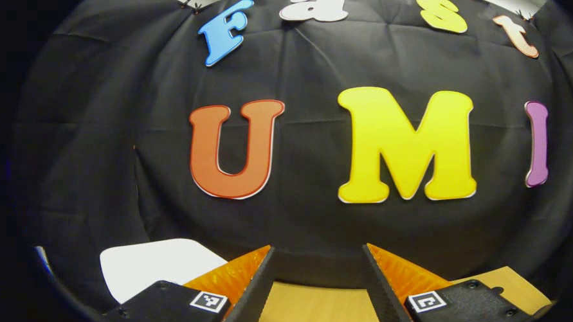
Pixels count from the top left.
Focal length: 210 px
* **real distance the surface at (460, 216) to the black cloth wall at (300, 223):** 375mm.
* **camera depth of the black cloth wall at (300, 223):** 456mm.
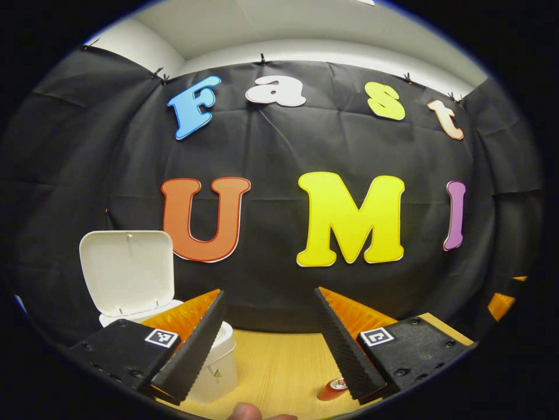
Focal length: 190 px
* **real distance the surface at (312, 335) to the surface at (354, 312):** 612mm.
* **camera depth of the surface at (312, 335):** 518mm.
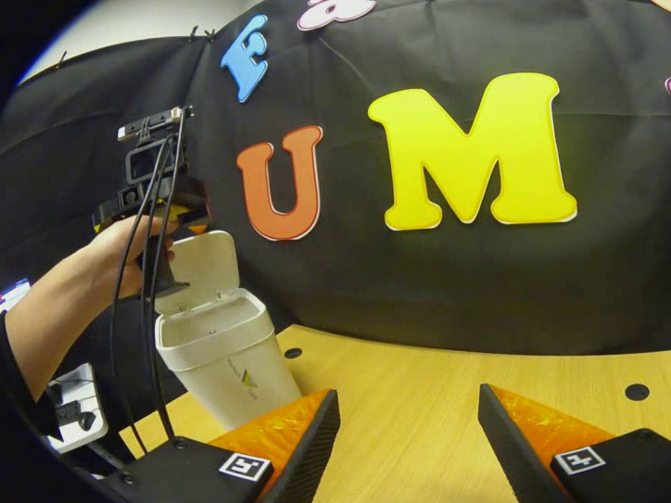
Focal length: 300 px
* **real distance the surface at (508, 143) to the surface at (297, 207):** 482mm.
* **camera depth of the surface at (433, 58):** 428mm.
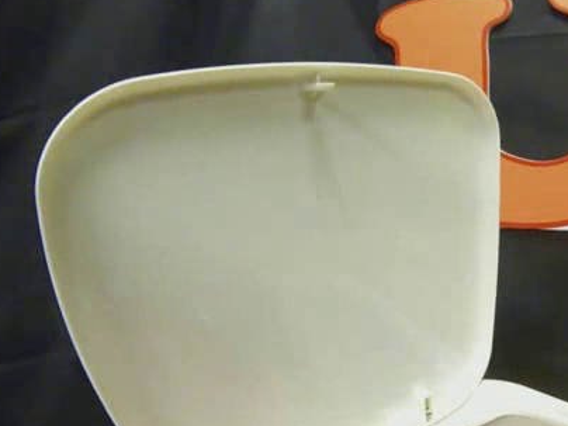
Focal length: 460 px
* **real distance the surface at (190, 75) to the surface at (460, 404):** 219mm.
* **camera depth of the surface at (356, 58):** 496mm.
